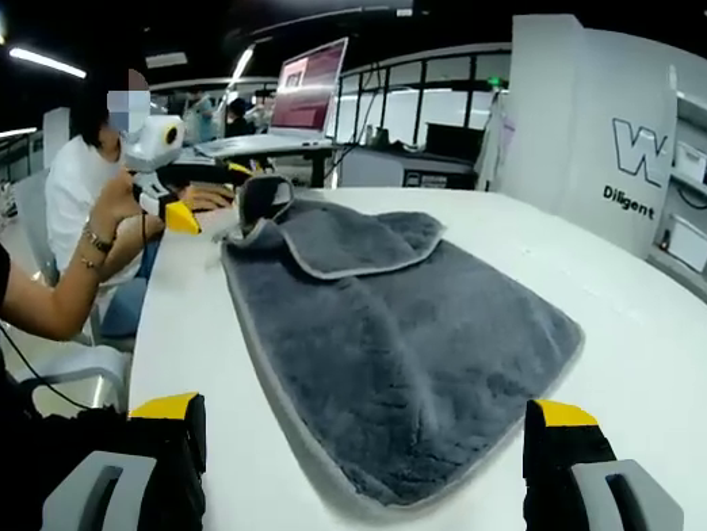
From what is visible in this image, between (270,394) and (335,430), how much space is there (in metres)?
0.053

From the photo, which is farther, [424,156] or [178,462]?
[424,156]

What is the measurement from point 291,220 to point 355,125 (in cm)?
603.1

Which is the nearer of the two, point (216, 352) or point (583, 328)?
point (216, 352)

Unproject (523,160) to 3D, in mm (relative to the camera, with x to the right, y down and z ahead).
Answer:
(1617, -1010, 2248)

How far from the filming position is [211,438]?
13.3 centimetres

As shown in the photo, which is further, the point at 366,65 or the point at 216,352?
the point at 366,65

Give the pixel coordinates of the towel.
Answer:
(397, 327)

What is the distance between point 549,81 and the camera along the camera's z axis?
178.8cm

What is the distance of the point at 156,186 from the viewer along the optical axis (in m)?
0.269

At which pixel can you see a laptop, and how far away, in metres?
(309, 90), 0.587 metres

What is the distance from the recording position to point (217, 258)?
0.341 meters

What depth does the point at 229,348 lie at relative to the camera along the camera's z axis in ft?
0.673

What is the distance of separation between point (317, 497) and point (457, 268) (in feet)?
1.013

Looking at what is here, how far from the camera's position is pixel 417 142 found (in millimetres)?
4250

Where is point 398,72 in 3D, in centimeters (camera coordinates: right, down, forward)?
(80.7, -348.5, 425.5)

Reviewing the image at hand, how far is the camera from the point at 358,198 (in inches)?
26.75

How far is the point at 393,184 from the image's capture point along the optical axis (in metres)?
2.357

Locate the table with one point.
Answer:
[668,367]

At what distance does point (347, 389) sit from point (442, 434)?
68 millimetres
